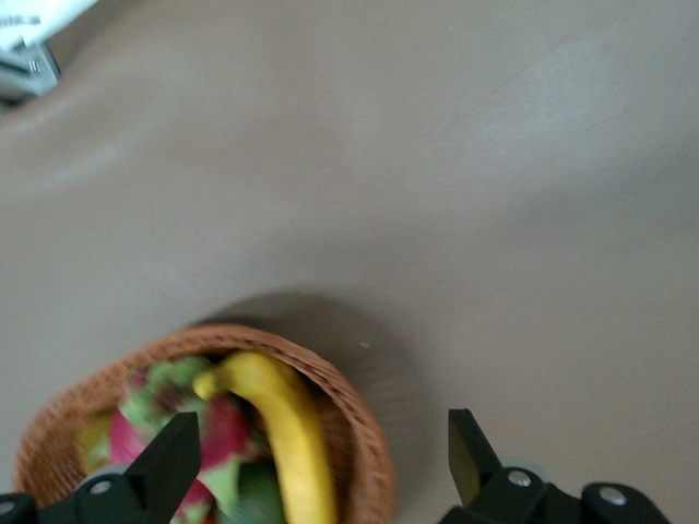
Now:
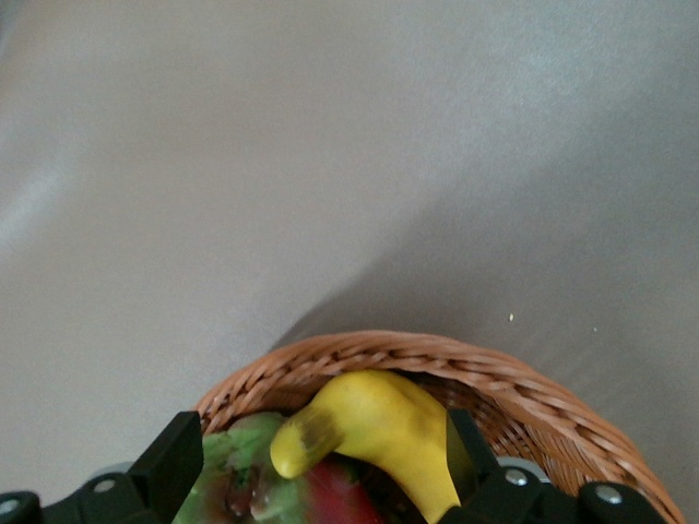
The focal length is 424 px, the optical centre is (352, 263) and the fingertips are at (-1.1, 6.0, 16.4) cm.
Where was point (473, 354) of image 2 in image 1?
[321, 366]
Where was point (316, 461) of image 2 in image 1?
[219, 394]
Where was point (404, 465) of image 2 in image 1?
[267, 409]
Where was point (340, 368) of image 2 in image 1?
[249, 348]
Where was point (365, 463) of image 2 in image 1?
[246, 401]
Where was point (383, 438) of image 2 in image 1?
[259, 392]
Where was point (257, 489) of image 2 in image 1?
[184, 398]
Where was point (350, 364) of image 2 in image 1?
[255, 348]
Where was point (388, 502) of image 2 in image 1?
[254, 423]
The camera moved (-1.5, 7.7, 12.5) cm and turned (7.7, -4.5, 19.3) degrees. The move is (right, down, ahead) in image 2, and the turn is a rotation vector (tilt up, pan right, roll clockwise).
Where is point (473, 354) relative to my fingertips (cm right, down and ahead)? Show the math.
In image 1: (321, 366)
Lens distortion: small
Corrected for the turn = (321, 366) rotated by (-7.7, 4.5, -19.3) degrees = (400, 427)
Parallax in x = 400 - 473 = -73 px
Pixels from centre = 400 - 352 = 48 px
Depth = (focal length × move right - pixels from centre × move ahead) / parallax = (424 × (-1.5) - 48 × 12.5) / (-73) = (-636 - 600) / (-73) = -1236 / (-73) = 16.9 cm
Right of the camera = (x - centre x) × depth / focal length = (473 - 352) × 16.9 / 424 = 4.8 cm
Down from the camera = (y - centre y) × depth / focal length = (354 - 263) × 16.9 / 424 = 3.6 cm
Offset = (right, down, depth) - fingertips = (4.8, 3.6, 16.9) - (-1.1, 6.0, 16.4) = (5.9, -2.4, 0.5) cm
If I closed now, would that point be between the fingertips? no
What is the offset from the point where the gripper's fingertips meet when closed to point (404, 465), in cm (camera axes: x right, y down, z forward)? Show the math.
In image 1: (267, 409)
Lens distortion: small
Corrected for the turn = (267, 409) rotated by (-7.7, 4.5, -19.3) degrees = (362, 490)
Parallax in x = 362 - 404 = -42 px
Pixels from centre = 362 - 352 = 10 px
Depth = (focal length × move right - pixels from centre × move ahead) / parallax = (424 × (-1.5) - 10 × 12.5) / (-42) = (-636 - 125) / (-42) = -761 / (-42) = 18.1 cm
Right of the camera = (x - centre x) × depth / focal length = (404 - 352) × 18.1 / 424 = 2.2 cm
Down from the camera = (y - centre y) × depth / focal length = (465 - 263) × 18.1 / 424 = 8.6 cm
Offset = (right, down, depth) - fingertips = (2.2, 8.6, 18.1) - (-1.1, 6.0, 16.4) = (3.3, 2.6, 1.7) cm
If I closed now, would that point be between the fingertips? no
